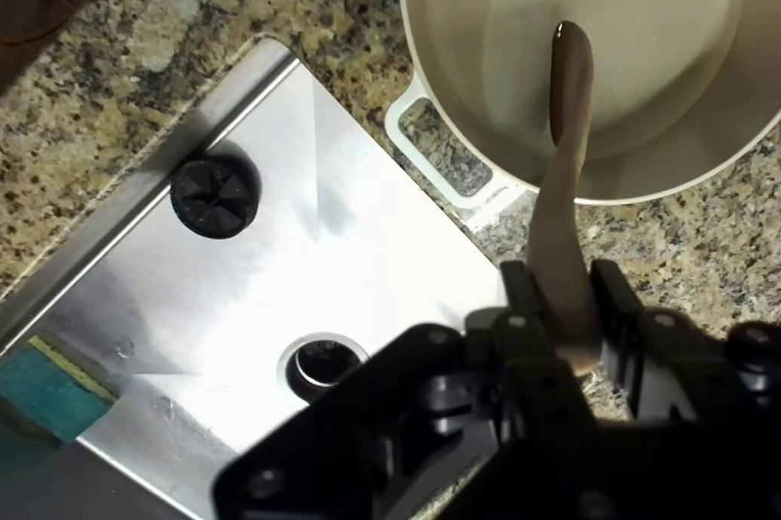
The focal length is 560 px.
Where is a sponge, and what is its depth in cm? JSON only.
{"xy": [51, 388], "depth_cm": 61.1}
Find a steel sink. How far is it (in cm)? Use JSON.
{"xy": [277, 224], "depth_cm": 59.6}
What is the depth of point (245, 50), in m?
0.394
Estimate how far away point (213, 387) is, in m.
0.659
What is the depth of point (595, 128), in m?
0.416
